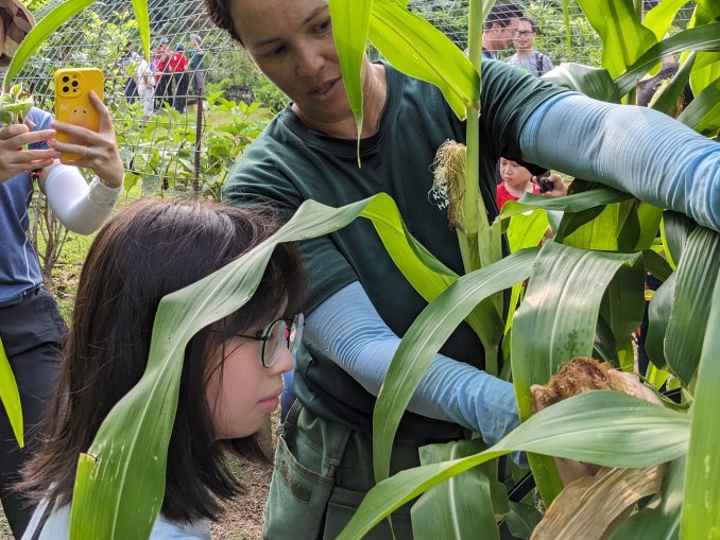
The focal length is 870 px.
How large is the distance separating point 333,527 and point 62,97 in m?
0.67

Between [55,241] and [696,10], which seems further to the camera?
[55,241]

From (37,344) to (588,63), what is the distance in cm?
188

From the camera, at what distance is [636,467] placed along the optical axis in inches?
14.1

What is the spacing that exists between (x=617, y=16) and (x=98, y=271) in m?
0.46

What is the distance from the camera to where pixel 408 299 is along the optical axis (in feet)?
2.80

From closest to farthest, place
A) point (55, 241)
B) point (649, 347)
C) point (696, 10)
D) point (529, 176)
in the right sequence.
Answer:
point (649, 347), point (696, 10), point (529, 176), point (55, 241)

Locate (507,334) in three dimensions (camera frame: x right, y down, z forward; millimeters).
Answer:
(130, 57, 762)

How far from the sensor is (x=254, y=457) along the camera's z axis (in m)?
0.83

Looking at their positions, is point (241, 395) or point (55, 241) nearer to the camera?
point (241, 395)

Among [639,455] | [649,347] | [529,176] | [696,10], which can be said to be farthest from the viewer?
[529,176]

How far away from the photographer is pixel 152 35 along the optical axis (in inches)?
150

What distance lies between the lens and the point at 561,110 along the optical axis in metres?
0.66

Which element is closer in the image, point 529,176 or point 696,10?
point 696,10

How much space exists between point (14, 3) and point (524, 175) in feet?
3.38

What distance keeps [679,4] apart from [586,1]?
0.64 feet

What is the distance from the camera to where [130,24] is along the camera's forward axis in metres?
3.71

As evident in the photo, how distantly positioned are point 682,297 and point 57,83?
0.93 m

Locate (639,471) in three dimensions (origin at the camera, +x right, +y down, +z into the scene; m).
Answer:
(0.13, 0.10, 0.41)

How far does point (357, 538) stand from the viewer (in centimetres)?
41

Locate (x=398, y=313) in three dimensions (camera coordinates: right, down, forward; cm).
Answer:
(4, 4, 86)

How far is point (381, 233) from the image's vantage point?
0.65 m

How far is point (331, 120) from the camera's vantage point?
844mm
